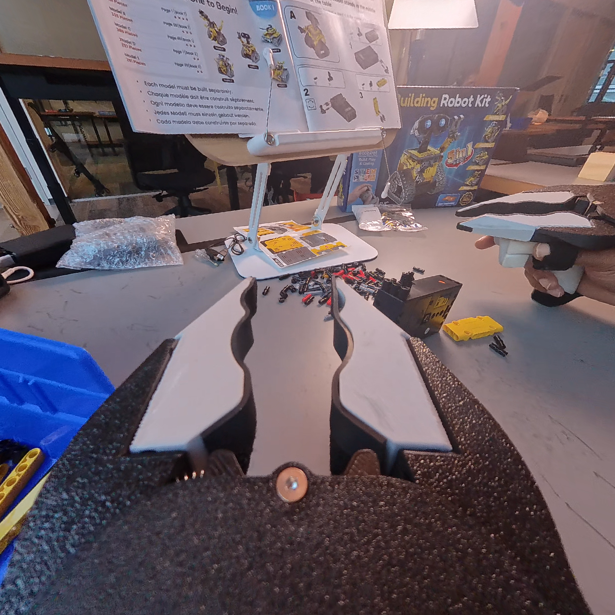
**I want to know how far point (316,191) is from the camera. Measure in meters. Reply in plain English.**
Seen from the camera, point (316,191) lies at a depth of 2.590 m.

**distance point (486,418) and point (316,191)
Measure in meters. Reply in plain English.**
Between point (486,418) and point (316,191), the distance is 2.755 m.

**Guess how far point (26,599) is from the lens. Measure in meters. Reply in plain English.**
The camera is separated from point (26,599) by 0.040 m.

**Let me know the depth of point (53,445). Measure in meters. Reply in plain English.**
In camera coordinates, point (53,445) has a depth of 0.167 m.

**Point (82,310) or point (156,242): which one is farther away from the camera? Reply in plain English.**
Out of point (82,310) and point (156,242), the one further from the camera is point (156,242).

**How much more depth does point (610,193) have than point (486,418) (meters)? Reply in plain English.**
The depth gap between point (486,418) and the farther point (610,193) is 0.202 m.

**How much distance lies between point (82,310) and point (156,242), point to point (meters)? Reply in plain English.**
Going straight from point (82,310) to point (156,242) covers 0.140 m.

